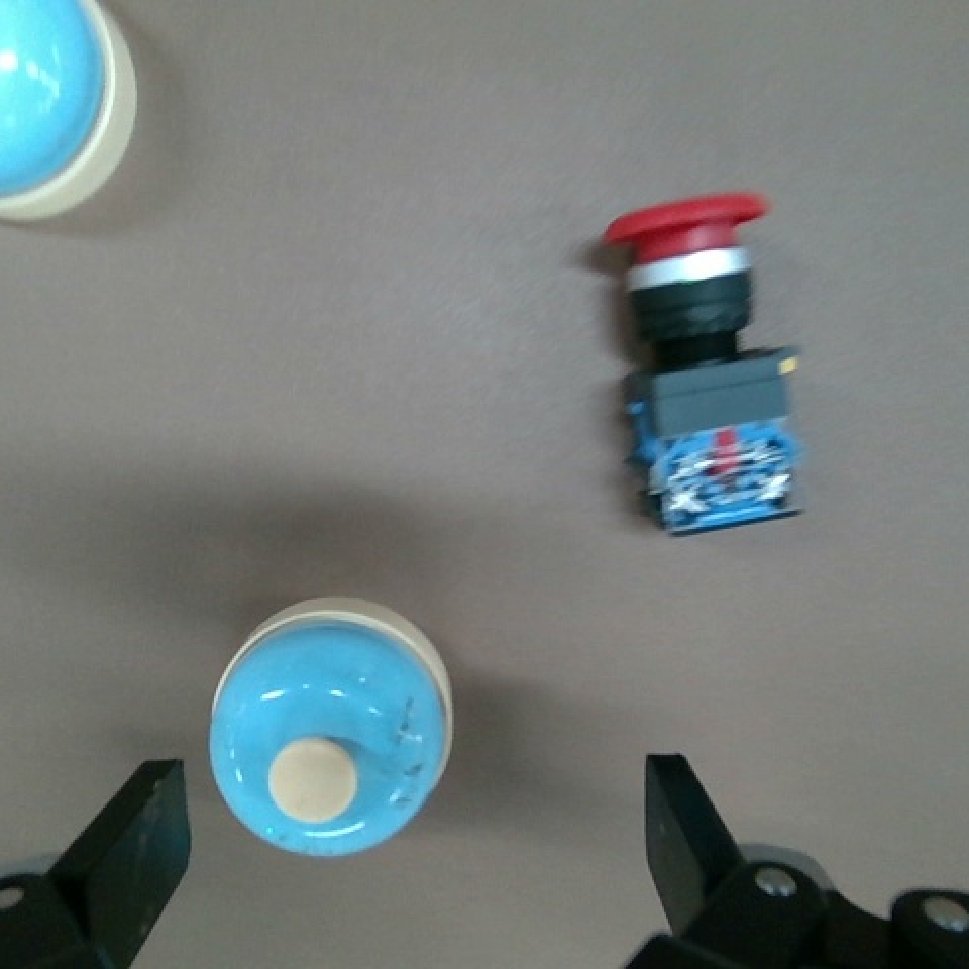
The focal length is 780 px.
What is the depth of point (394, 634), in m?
0.20
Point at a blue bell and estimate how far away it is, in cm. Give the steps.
Pixel: (334, 701)
Opposite edges: (331, 598), (331, 854)
Size in the image = 854 - 598 = 256 px
Actual size: about 6.3 cm
Depth = focal length * actual size / size in the image = 780 * 6.3 / 256 = 19.2 cm
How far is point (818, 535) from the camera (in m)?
0.22
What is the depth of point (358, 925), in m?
0.23
